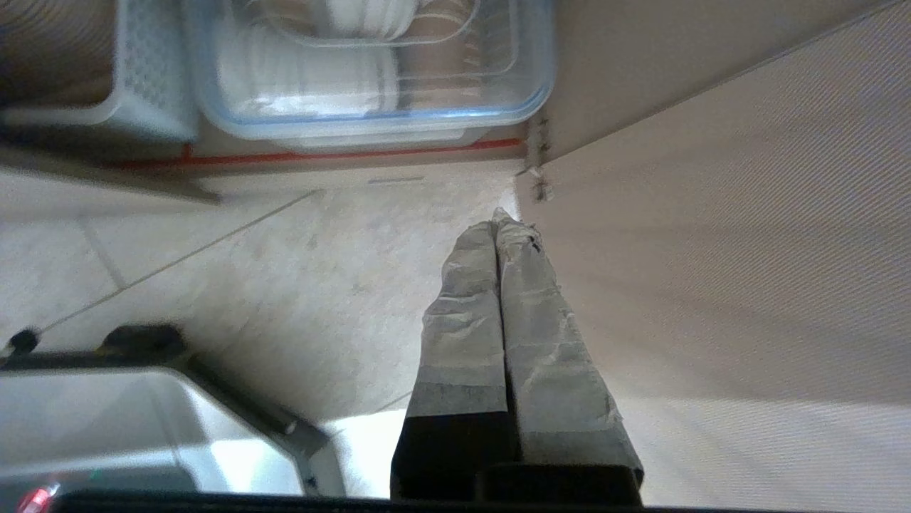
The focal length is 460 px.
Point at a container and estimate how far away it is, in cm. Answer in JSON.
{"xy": [460, 79], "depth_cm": 40.9}
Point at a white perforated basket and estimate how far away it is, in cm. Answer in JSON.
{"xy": [146, 111], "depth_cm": 44.8}
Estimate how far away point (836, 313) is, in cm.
17.6
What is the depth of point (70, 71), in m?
0.41
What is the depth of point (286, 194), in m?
0.68
